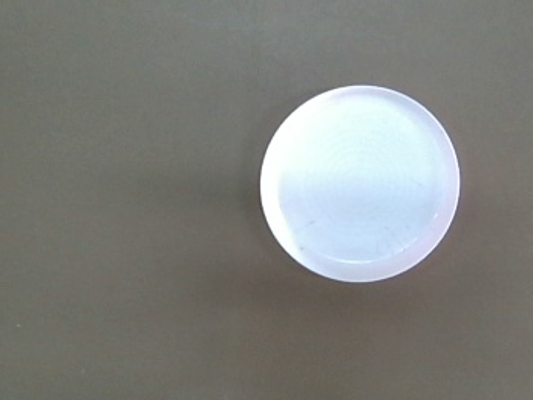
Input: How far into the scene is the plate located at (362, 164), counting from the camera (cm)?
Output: 56.2 cm
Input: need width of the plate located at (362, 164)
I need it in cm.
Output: 18.5 cm
